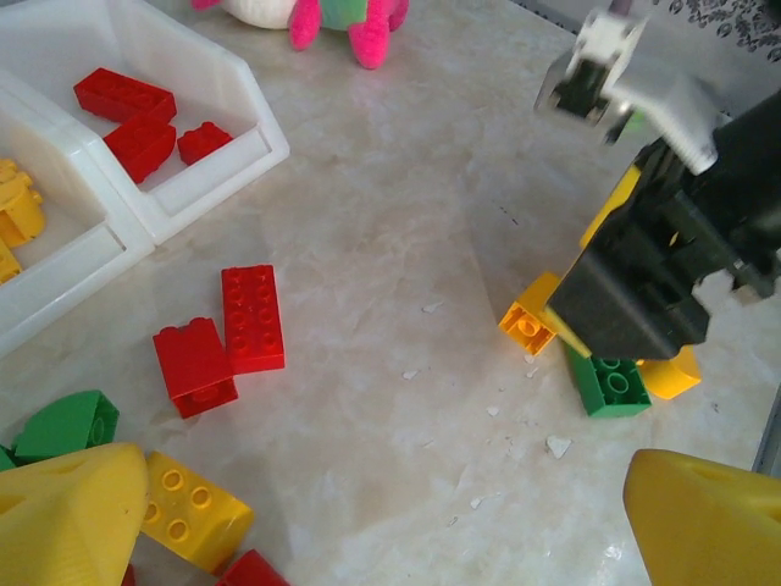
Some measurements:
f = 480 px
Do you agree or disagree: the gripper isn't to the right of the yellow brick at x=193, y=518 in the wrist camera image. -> disagree
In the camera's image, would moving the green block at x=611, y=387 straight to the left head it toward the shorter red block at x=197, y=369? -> yes
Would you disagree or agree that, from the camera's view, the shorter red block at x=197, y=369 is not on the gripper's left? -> disagree
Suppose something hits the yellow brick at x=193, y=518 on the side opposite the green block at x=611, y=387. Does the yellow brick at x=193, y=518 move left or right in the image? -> right
